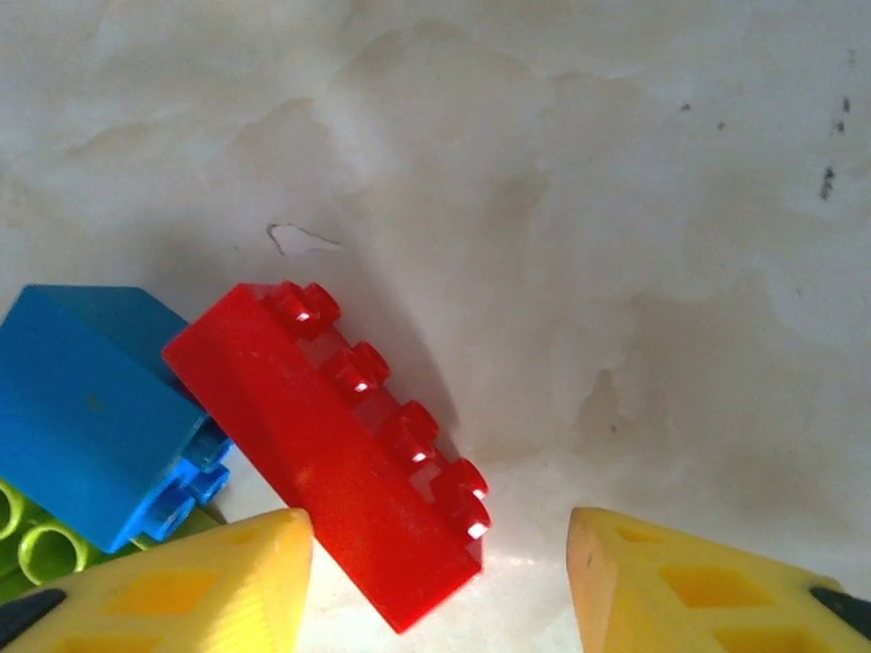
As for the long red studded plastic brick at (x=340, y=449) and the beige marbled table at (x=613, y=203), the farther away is the beige marbled table.
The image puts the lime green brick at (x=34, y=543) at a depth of 0.107 metres.
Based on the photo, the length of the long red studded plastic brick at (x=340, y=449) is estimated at 0.064 metres.
